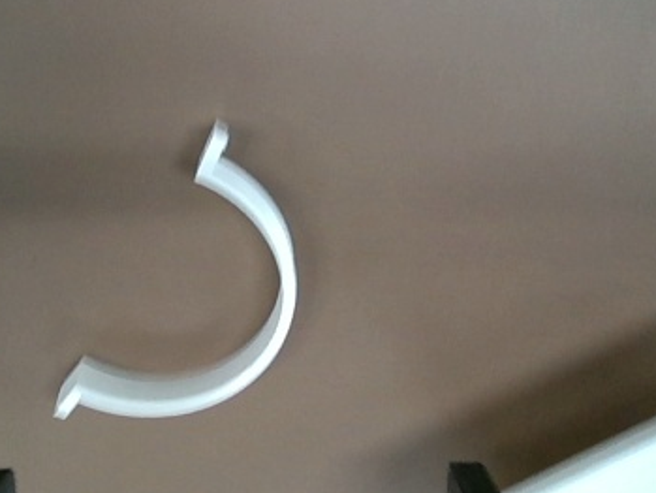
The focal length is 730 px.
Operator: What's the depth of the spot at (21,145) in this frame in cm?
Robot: 37.1
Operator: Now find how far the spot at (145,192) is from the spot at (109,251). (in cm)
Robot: 4.1
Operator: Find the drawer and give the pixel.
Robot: No drawer visible.
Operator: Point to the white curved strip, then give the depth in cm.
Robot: (279,317), 41.9 cm
